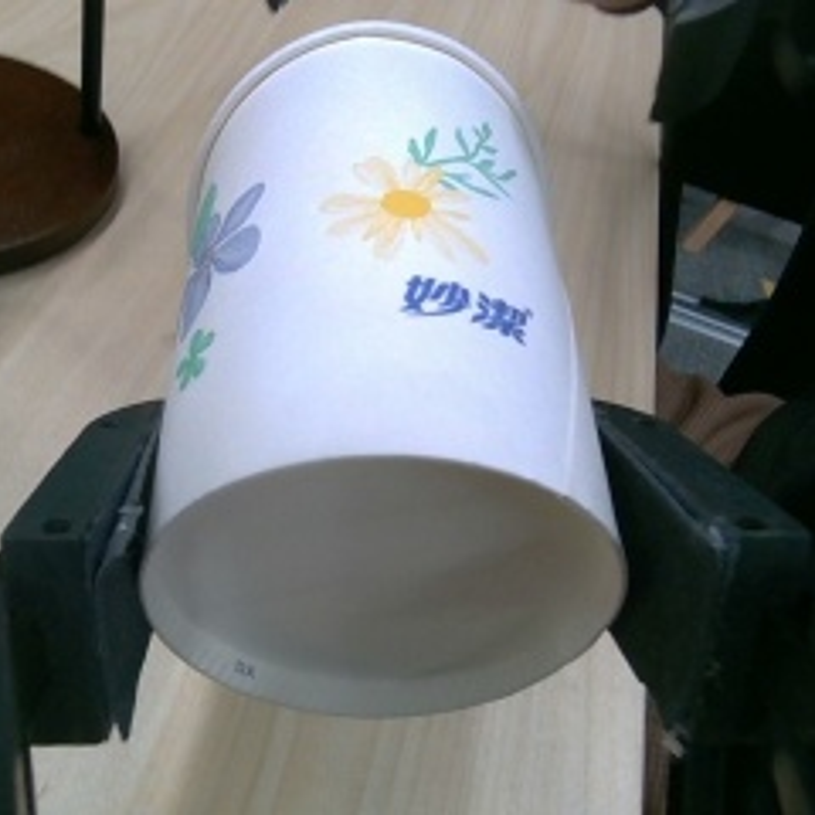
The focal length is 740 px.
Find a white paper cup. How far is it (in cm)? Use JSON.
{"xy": [385, 562], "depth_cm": 7.0}
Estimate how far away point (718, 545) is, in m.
0.061
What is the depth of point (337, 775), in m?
0.158
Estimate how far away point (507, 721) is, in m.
0.173
